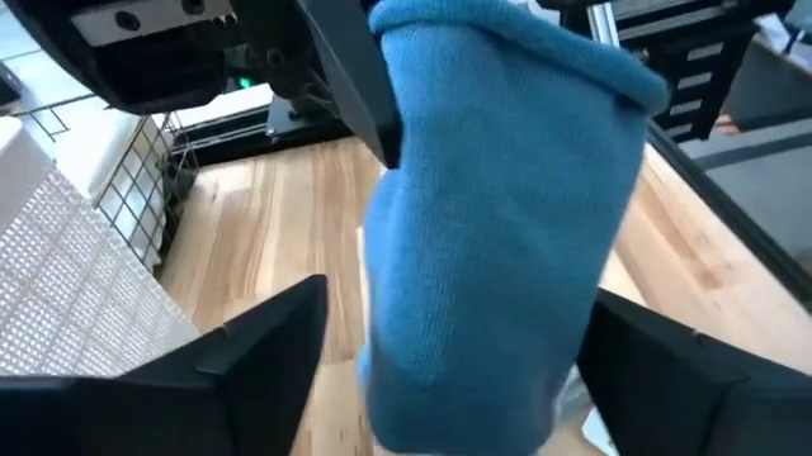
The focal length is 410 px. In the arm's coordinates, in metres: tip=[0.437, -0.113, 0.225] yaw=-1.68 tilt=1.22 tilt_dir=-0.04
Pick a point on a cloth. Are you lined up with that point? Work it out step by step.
Cloth: at (509, 190)
Spot straight below the gripper: (446, 302)
Gap right in the image ≈ 0.015 m
Gap up in the image ≈ -0.012 m (measured in the arm's xy plane; from this camera angle, the point appears above the landing spot)
Image right, in the arm's axes = (cos(yaw), sin(yaw)) = (cos(-1.68), sin(-1.68)) = (-0.109, -0.994)
Image up, in the arm's axes = (-sin(yaw), cos(yaw)) = (0.994, -0.109)
Move = gap right × image right + gap up × image up = 0.015 × (-0.109, -0.994) + (-0.012) × (0.994, -0.109) = (-0.014, -0.014) m
Goal = tip + move = (0.437, -0.113) + (-0.014, -0.014) = (0.423, -0.127) m
Length of the move = √((-0.014)² + (-0.014)²) = 0.01980 m
Lined up (within 0.02 m)? 0.01980 < 0.02, so yes
